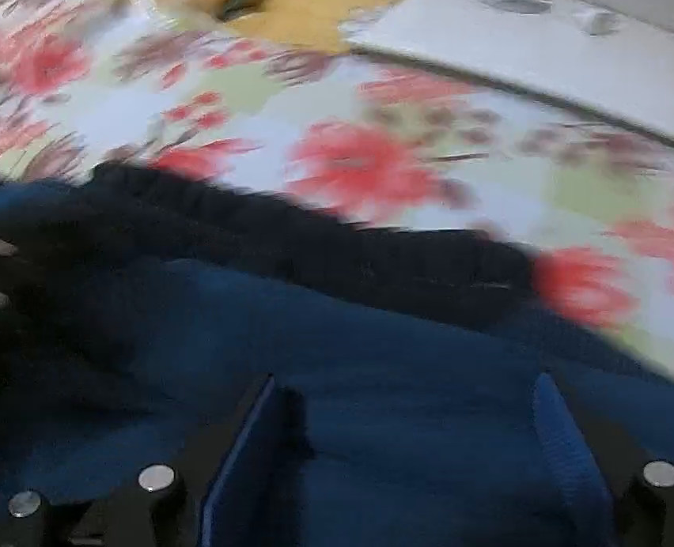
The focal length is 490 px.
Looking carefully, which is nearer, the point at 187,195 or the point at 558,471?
the point at 558,471

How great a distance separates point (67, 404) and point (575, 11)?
90.6cm

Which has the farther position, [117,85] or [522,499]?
[117,85]

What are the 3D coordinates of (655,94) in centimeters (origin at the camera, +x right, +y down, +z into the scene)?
(43.7, -25.3, 54.0)

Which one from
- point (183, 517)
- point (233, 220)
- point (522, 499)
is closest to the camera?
point (183, 517)

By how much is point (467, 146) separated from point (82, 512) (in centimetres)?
22.8

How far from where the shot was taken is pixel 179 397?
0.422ft

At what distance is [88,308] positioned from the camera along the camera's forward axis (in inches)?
5.39

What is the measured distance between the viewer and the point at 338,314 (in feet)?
0.439

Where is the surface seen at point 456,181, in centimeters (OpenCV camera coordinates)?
(5.6, -4.4, 22.3)

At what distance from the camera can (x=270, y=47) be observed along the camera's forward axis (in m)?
0.310

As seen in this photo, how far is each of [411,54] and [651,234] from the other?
0.486 meters

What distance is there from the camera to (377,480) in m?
0.107

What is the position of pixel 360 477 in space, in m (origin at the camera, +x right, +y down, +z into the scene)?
(0.004, 0.048, 0.109)

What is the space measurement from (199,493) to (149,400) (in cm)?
5.9

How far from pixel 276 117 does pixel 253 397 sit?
19.0cm

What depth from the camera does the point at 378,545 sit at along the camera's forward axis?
96mm

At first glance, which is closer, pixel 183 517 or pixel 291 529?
pixel 183 517

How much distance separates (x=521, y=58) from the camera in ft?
1.914

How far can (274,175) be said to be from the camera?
0.230m

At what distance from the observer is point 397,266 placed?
166 mm

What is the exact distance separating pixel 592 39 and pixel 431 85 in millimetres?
560

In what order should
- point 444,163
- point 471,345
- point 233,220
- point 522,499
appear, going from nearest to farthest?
1. point 522,499
2. point 471,345
3. point 233,220
4. point 444,163
